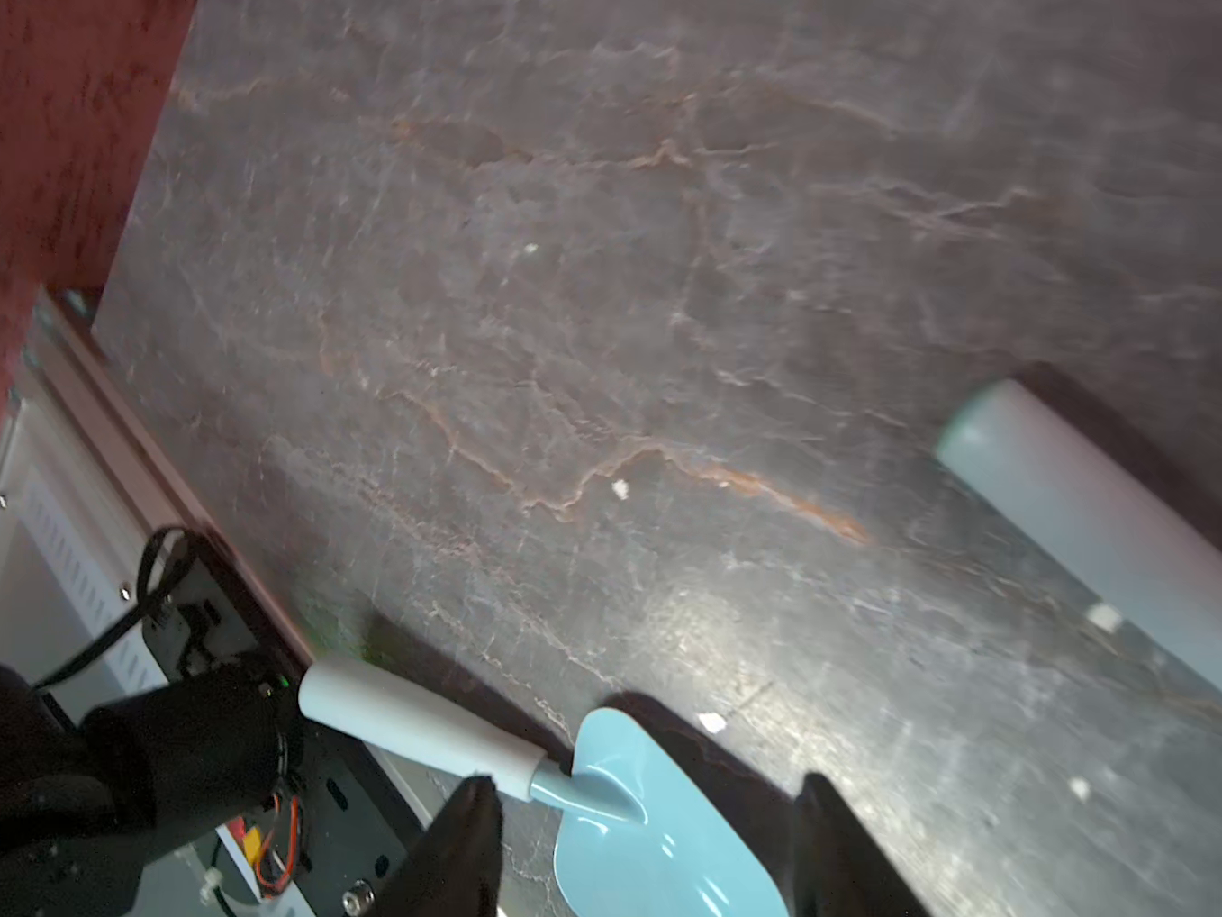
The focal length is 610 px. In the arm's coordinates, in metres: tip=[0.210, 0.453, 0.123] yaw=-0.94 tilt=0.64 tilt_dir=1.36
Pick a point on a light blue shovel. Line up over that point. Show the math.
Light blue shovel: pixel (1042, 467)
Spot straight below the gripper: (794, 642)
Gap right in the image ≈ 0.063 m
Gap up in the image ≈ 0.052 m
Image right, in the arm's axes = (cos(yaw), sin(yaw)) = (cos(-0.94), sin(-0.94)) = (0.590, -0.808)
Image up, in the arm's axes = (-sin(yaw), cos(yaw)) = (0.808, 0.590)
Move = gap right × image right + gap up × image up = 0.063 × (0.590, -0.808) + 0.052 × (0.808, 0.590) = (0.079, -0.020) m
Goal = tip + move = (0.210, 0.453) + (0.079, -0.020) = (0.289, 0.433) m
Distance to move = √(0.079² + (-0.020)²) = 0.081 m
Lined up before moving (within 0.02 m)? 0.081 ≥ 0.02, so no
